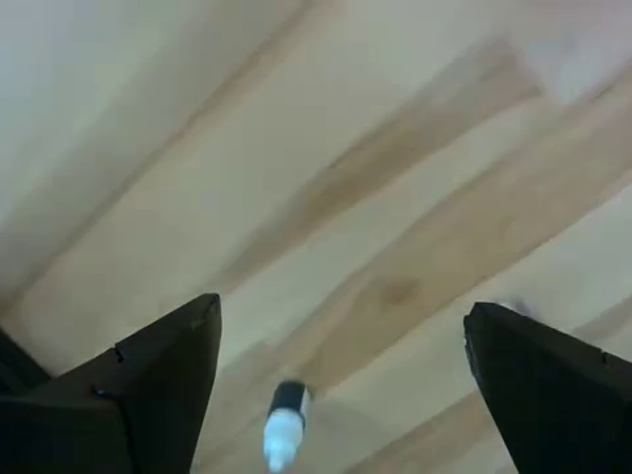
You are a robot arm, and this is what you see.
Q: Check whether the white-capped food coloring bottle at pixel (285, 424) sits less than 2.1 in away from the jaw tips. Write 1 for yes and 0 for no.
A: 0
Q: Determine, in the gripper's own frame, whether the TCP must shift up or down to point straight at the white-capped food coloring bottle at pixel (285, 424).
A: down
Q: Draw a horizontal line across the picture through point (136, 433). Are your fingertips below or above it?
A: above
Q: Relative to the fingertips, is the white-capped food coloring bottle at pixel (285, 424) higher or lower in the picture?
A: lower
